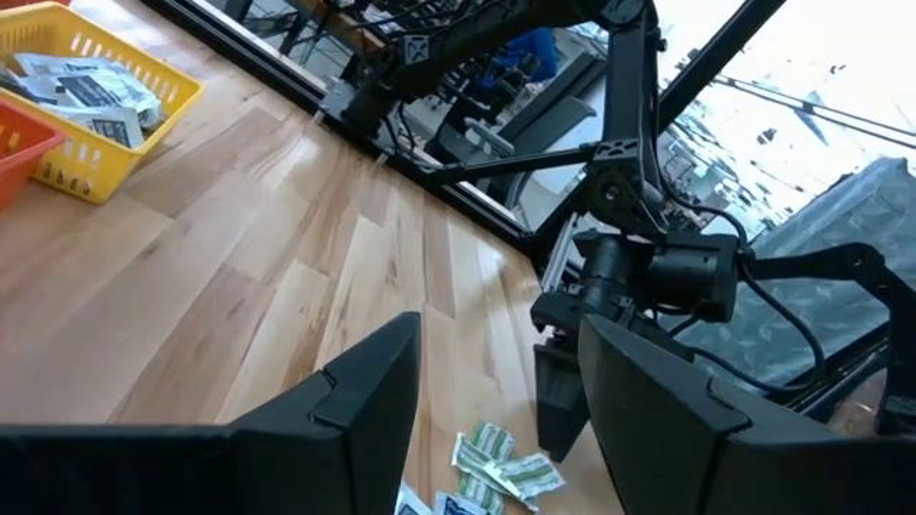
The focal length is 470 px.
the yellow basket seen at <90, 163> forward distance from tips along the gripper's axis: 8 inches
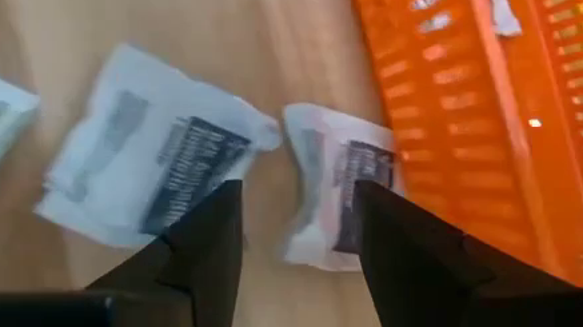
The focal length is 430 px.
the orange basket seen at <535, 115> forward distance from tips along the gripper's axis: 3 inches
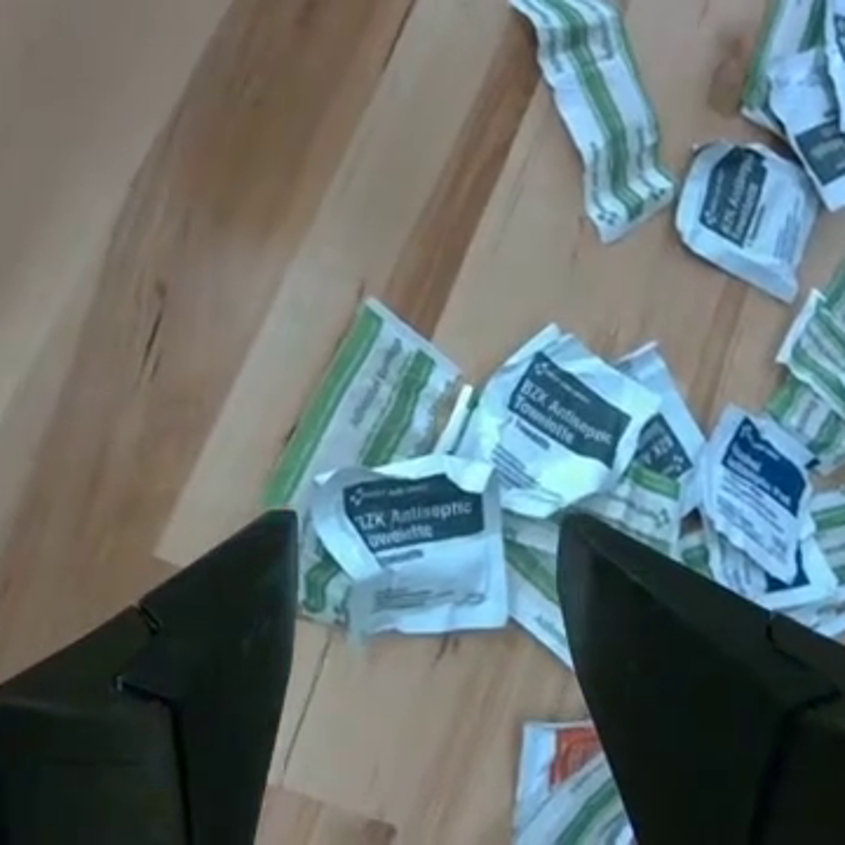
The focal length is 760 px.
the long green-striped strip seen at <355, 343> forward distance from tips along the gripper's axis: 4 inches
